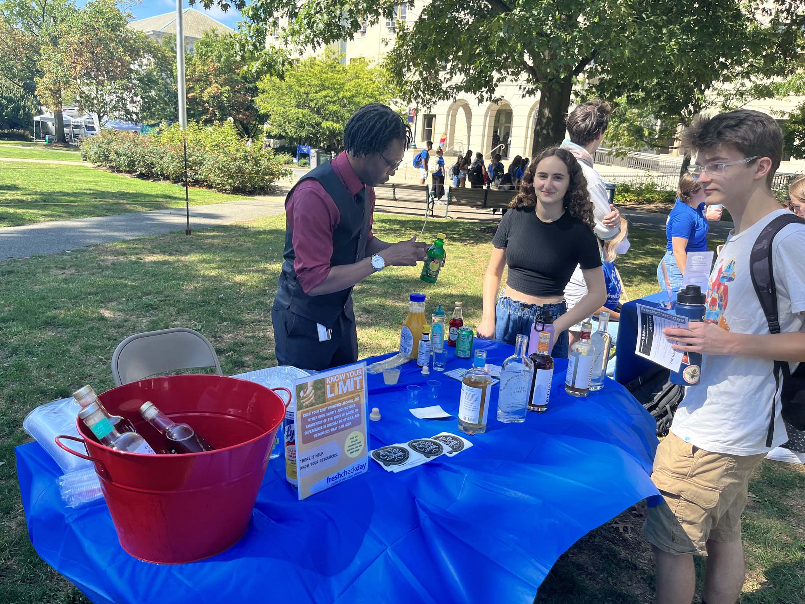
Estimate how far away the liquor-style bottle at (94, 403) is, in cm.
122.9
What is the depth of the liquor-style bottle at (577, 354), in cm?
241.2
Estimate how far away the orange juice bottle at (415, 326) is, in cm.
264.3
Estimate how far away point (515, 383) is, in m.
2.11
